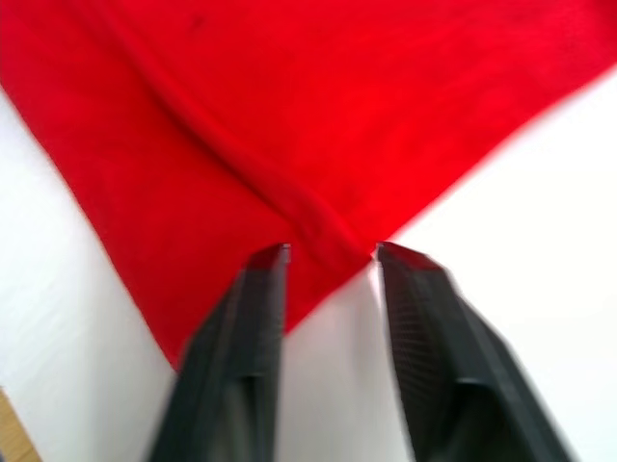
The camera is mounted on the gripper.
Q: Estimate how far point column 460, row 223 lies from point column 57, row 172 in the physical scene.
a. 15 centimeters b. 3 centimeters c. 5 centimeters d. 8 centimeters
A: a
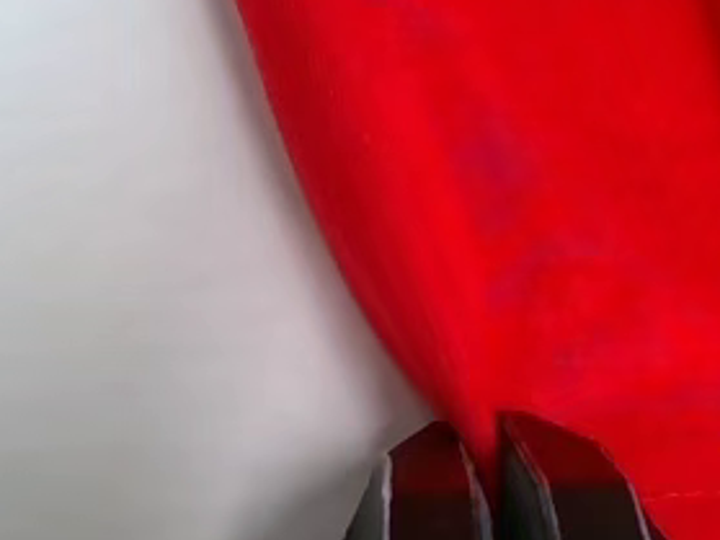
Q: Estimate how far point column 194, row 16 lies from point column 181, row 306 in the physical scene.
a. 3 centimeters b. 6 centimeters
A: a
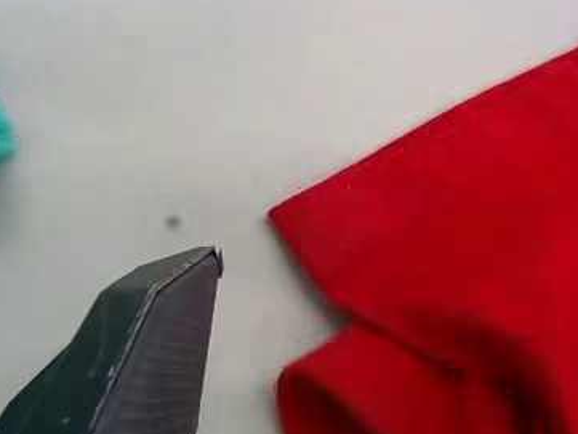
Q: Estimate how far point column 321, row 249 lies from point column 460, row 393 in the physical scene.
a. 4 centimeters b. 12 centimeters c. 7 centimeters d. 2 centimeters
A: a
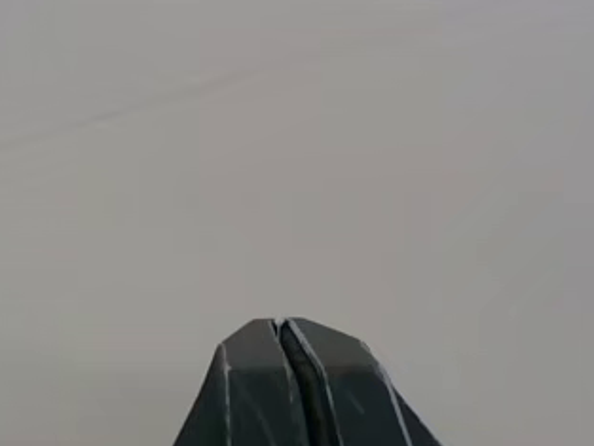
Q: Estimate how far point column 376, row 408 lies from point column 285, row 380 in the physical scene.
a. 2 centimeters b. 3 centimeters c. 1 centimeter
A: c
